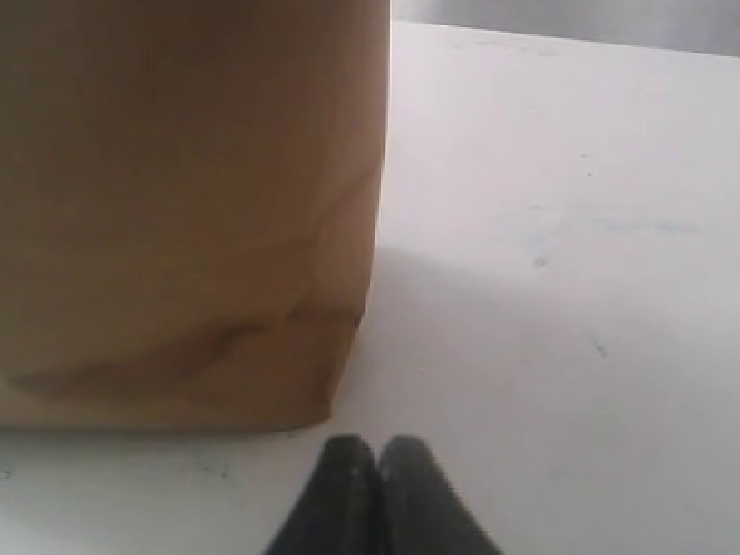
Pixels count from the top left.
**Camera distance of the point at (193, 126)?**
approximately 251 mm

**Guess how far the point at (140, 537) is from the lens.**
approximately 323 mm

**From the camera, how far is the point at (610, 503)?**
approximately 333 mm

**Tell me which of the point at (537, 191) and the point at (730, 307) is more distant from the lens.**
the point at (537, 191)

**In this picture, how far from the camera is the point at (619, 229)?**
approximately 482 mm

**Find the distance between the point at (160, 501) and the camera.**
approximately 336 mm

